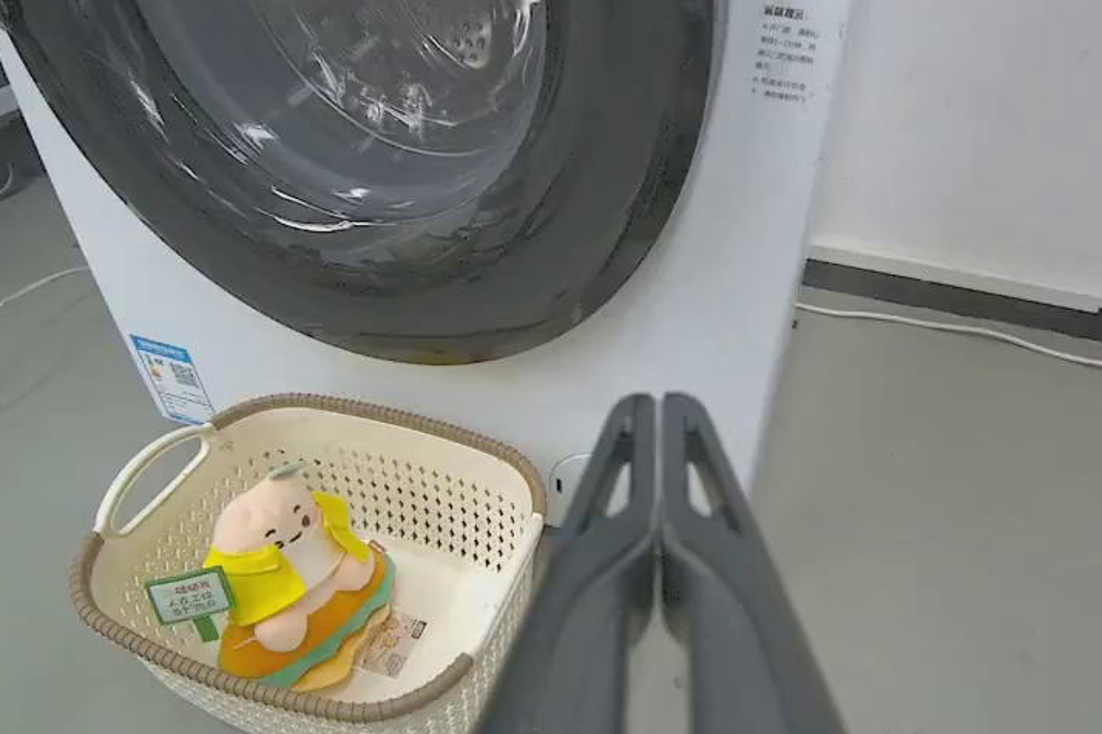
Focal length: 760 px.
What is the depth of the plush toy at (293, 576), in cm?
56.6
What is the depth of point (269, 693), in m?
0.45
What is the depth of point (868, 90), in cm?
89.9
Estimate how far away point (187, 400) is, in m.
0.75
